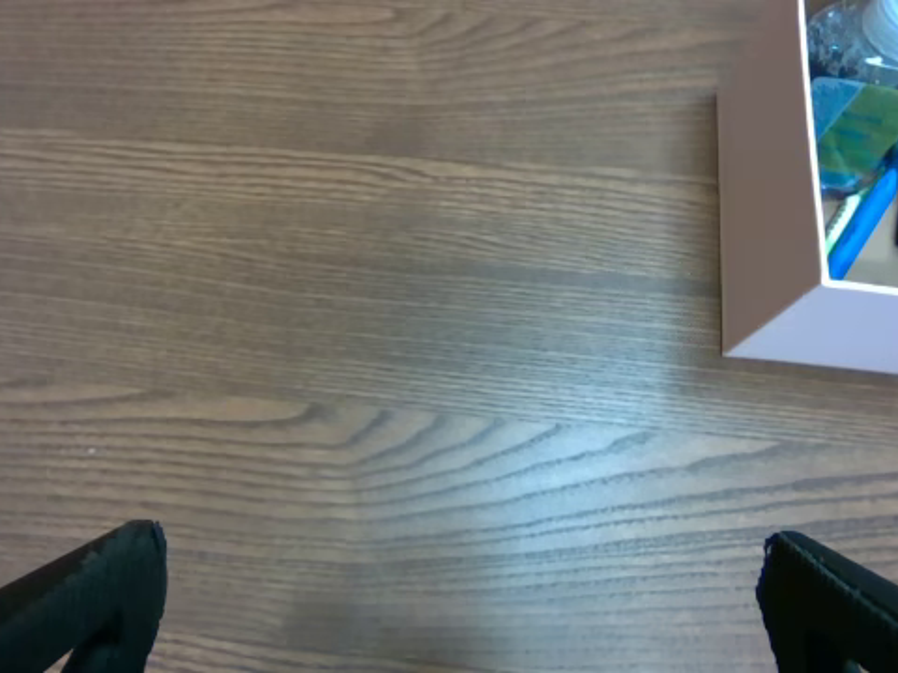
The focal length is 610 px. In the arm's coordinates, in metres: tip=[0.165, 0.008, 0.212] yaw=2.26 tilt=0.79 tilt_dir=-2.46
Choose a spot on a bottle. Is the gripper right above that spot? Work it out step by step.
Bottle: pixel (891, 47)
Spot straight below the gripper: (458, 551)
Offset right in the image ≈ 0.186 m
Offset up in the image ≈ 0.208 m
Image right, in the arm's axes = (cos(yaw), sin(yaw)) = (cos(2.26), sin(2.26)) = (-0.636, 0.772)
Image up, in the arm's axes = (-sin(yaw), cos(yaw)) = (-0.772, -0.636)
Move = offset right × image right + offset up × image up = 0.186 × (-0.636, 0.772) + 0.208 × (-0.772, -0.636) = (-0.279, 0.011) m
Goal = tip + move = (0.165, 0.008) + (-0.279, 0.011) = (-0.114, 0.019) m
Distance to move = √((-0.279)² + 0.011²) = 0.279 m
Lined up (within 0.02 m)? 0.279 ≥ 0.02, so no
